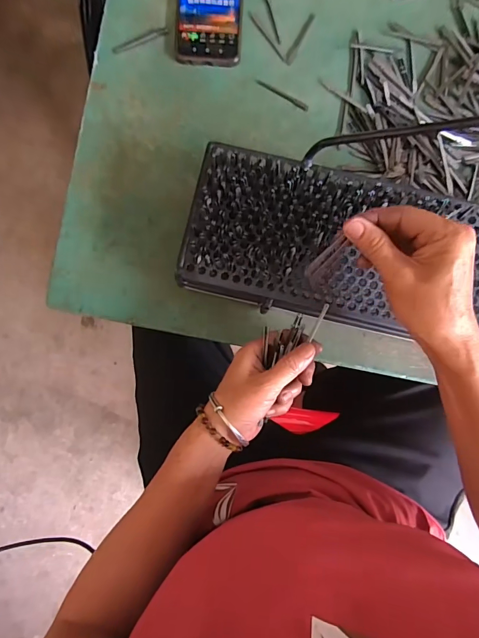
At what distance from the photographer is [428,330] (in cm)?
27.3

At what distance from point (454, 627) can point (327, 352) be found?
0.276 metres

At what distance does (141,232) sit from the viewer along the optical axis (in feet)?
1.487

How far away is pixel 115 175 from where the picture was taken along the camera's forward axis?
458 millimetres

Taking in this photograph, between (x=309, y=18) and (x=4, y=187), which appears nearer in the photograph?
(x=309, y=18)

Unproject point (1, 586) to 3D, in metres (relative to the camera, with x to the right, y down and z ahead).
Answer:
(-0.686, 0.776, 1.012)

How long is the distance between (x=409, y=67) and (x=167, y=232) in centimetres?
35.0

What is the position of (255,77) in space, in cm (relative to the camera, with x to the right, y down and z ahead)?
(2.0, -28.1, 47.4)

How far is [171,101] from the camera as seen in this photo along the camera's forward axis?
1.544 ft

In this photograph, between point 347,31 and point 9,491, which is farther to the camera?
point 9,491

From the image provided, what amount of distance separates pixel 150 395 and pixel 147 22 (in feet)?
1.514

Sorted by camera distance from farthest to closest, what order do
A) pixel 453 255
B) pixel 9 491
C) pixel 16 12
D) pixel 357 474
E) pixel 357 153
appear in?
pixel 16 12, pixel 9 491, pixel 357 153, pixel 357 474, pixel 453 255

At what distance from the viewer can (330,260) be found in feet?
1.225

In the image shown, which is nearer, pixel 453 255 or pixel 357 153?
pixel 453 255

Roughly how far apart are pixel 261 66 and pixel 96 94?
0.198m

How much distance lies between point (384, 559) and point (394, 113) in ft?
1.515

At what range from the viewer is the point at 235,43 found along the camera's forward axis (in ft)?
1.551

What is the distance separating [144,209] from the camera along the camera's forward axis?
1.491ft

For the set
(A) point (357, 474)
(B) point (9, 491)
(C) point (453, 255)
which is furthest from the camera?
(B) point (9, 491)

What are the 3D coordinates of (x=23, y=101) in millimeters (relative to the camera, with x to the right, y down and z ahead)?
(-582, -575, 1082)

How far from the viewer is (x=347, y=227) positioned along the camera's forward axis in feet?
0.964

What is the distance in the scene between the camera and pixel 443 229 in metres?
0.265

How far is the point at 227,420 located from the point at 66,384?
88.1 cm
